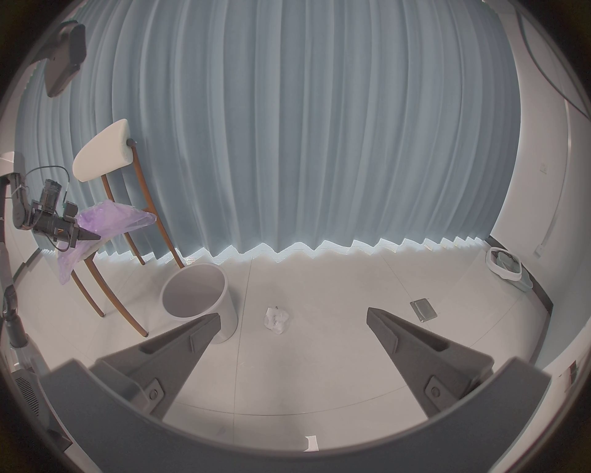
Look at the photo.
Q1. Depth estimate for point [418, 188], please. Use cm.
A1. The camera is 71.1 centimetres from point [418, 188].

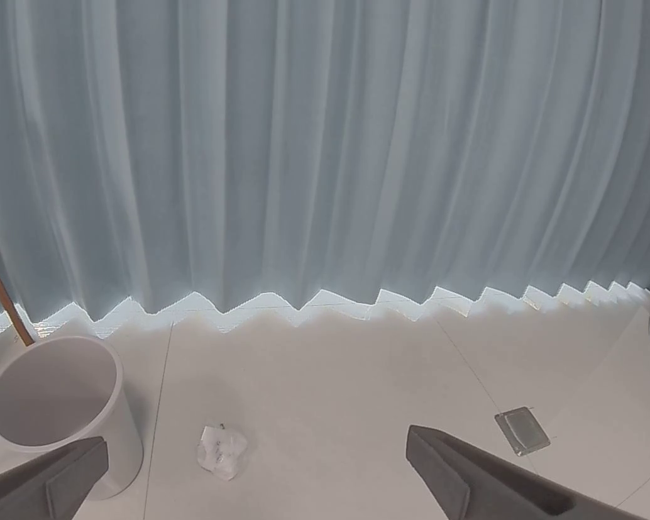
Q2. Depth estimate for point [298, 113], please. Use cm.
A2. The camera is 68.1 centimetres from point [298, 113].

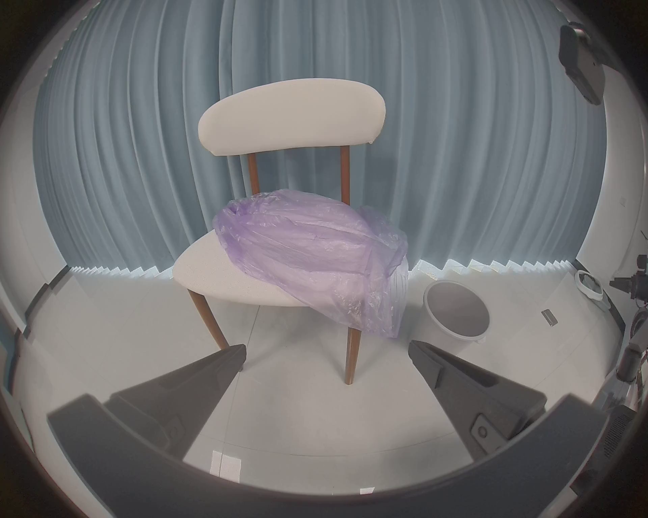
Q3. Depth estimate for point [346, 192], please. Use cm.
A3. The camera is 51.9 centimetres from point [346, 192].

